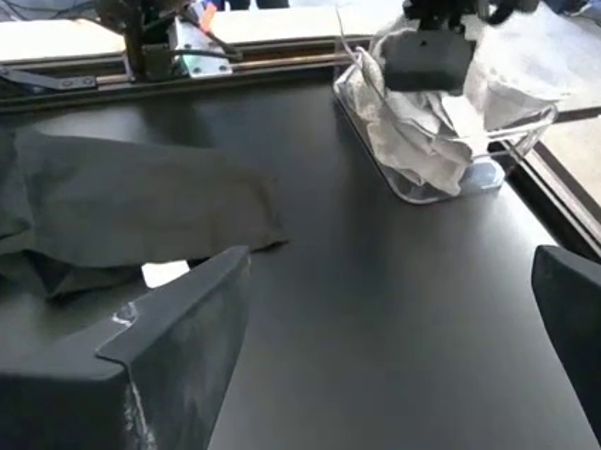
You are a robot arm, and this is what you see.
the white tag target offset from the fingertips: Left by 18.3 centimetres; down by 14.4 centimetres; forward by 23.7 centimetres
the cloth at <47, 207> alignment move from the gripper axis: Left by 24.7 centimetres; down by 7.9 centimetres
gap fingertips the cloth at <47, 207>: 34.3 centimetres
